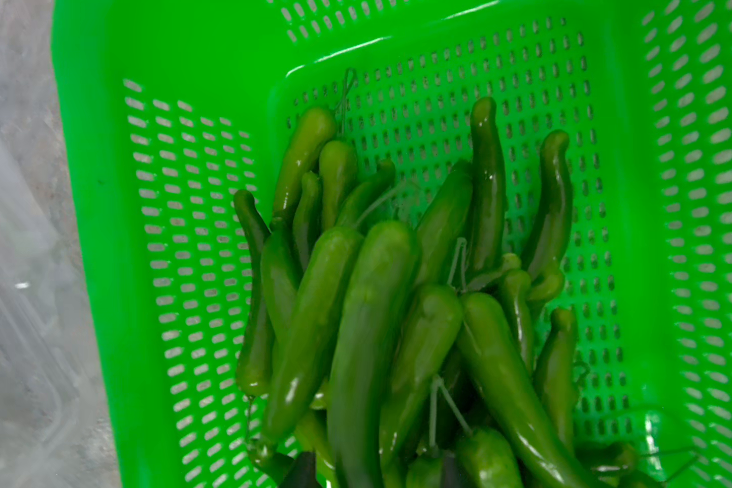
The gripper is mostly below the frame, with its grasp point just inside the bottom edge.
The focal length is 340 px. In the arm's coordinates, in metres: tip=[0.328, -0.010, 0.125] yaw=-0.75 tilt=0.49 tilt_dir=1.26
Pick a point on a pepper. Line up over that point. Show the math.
Pepper: pixel (498, 373)
Going straight down, the gripper lands at: (405, 427)
Error right in the image: about 0.032 m
Error up in the image: about 0.016 m
Image right, in the arm's axes = (cos(yaw), sin(yaw)) = (cos(-0.75), sin(-0.75)) = (0.732, -0.682)
Image up, in the arm's axes = (-sin(yaw), cos(yaw)) = (0.682, 0.732)
Move = error right * image right + error up * image up = 0.032 * (0.732, -0.682) + 0.016 * (0.682, 0.732) = (0.034, -0.010) m
Target = tip + move = (0.328, -0.010) + (0.034, -0.010) = (0.362, -0.020) m
Distance to move = sqrt(0.034^2 + (-0.010)^2) = 0.035 m
Lined up before moving (within 0.02 m)? 0.035 >= 0.02, so no
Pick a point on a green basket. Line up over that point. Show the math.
Green basket: pixel (714, 90)
Going straight down, the gripper lands at: (405, 427)
Error right in the image: about 0.111 m
Error up in the image: about 0.114 m
Image right, in the arm's axes = (cos(yaw), sin(yaw)) = (cos(-0.75), sin(-0.75)) = (0.732, -0.682)
Image up, in the arm's axes = (-sin(yaw), cos(yaw)) = (0.682, 0.732)
Move = error right * image right + error up * image up = 0.111 * (0.732, -0.682) + 0.114 * (0.682, 0.732) = (0.159, 0.008) m
Target = tip + move = (0.328, -0.010) + (0.159, 0.008) = (0.487, -0.002) m
Distance to move = sqrt(0.159^2 + 0.008^2) = 0.159 m
Lined up before moving (within 0.02 m)? 0.159 >= 0.02, so no
